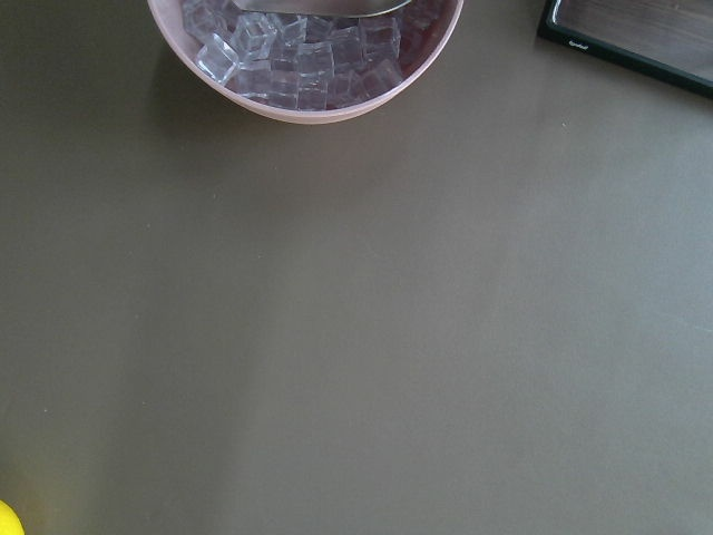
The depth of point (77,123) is 39 cm.
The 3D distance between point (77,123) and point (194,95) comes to 9 cm.
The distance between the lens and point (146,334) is 38 cm.
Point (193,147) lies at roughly 39 cm from the camera.
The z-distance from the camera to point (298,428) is 39 cm.
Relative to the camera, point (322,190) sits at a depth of 40 cm.
